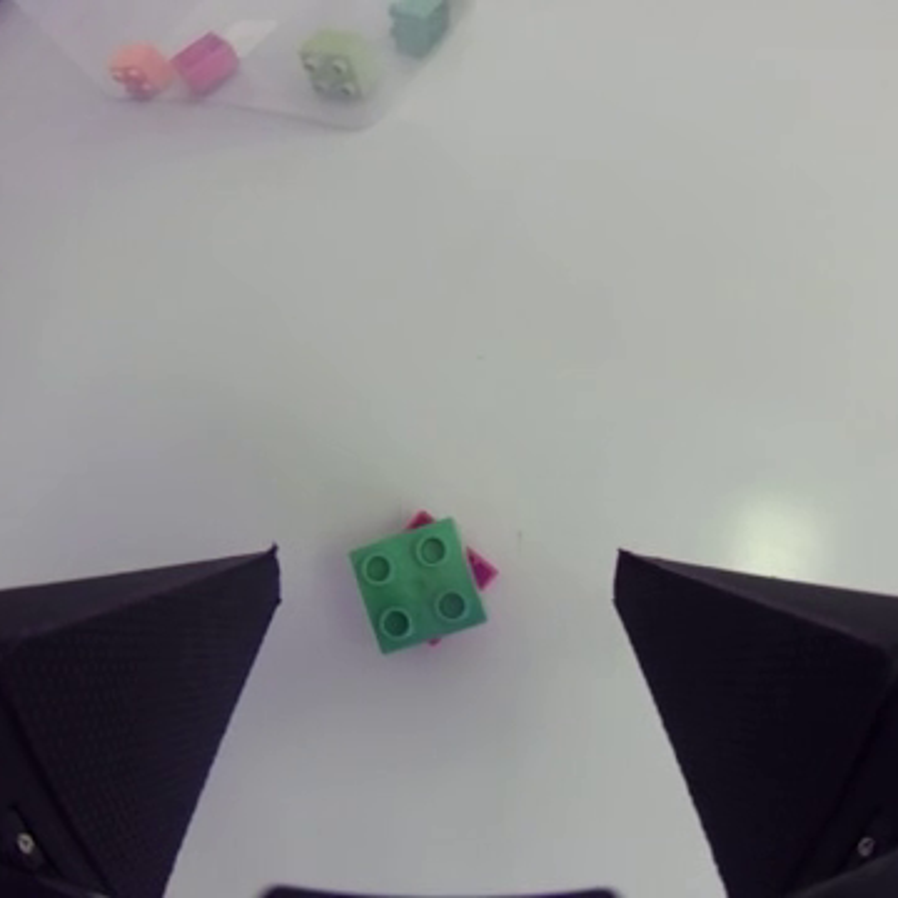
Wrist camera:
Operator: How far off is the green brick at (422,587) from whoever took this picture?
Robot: 153 mm
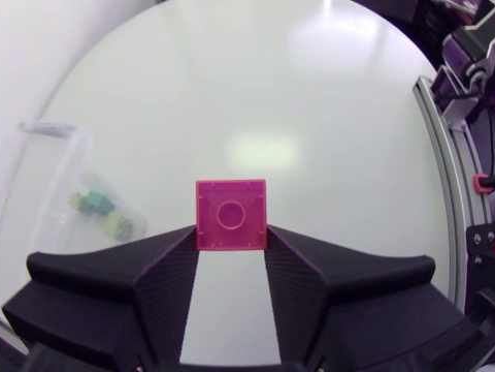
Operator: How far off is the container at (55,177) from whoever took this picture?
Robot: 133 mm
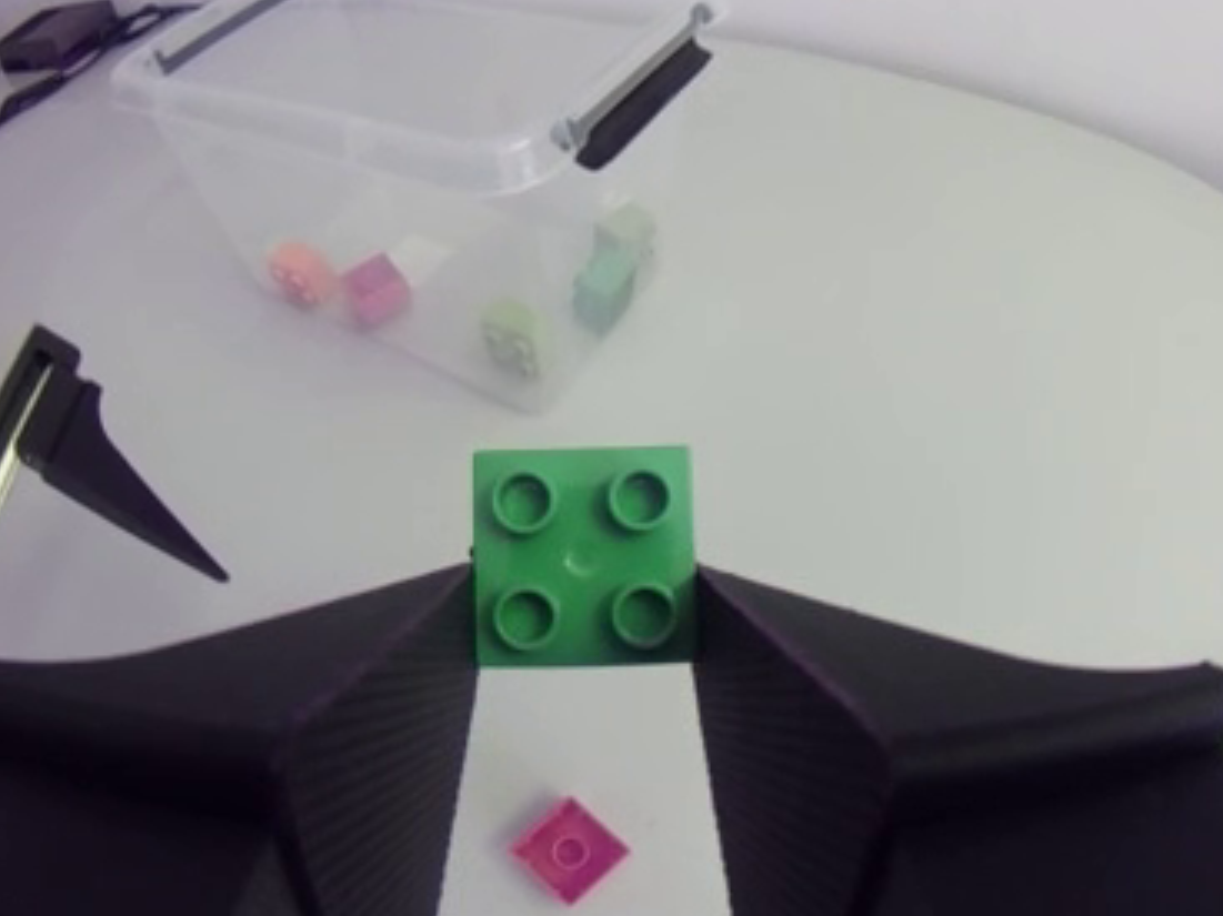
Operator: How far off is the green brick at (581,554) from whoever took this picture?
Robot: 108 mm
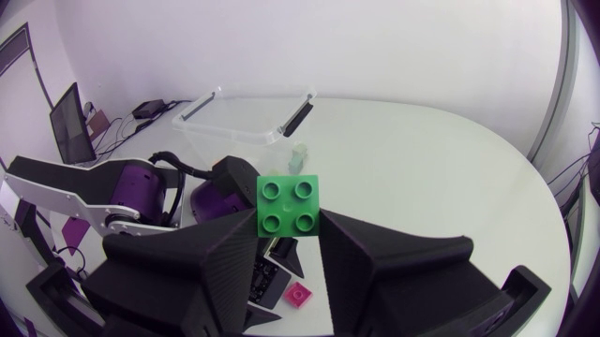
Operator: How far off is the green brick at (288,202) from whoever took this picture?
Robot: 109 mm
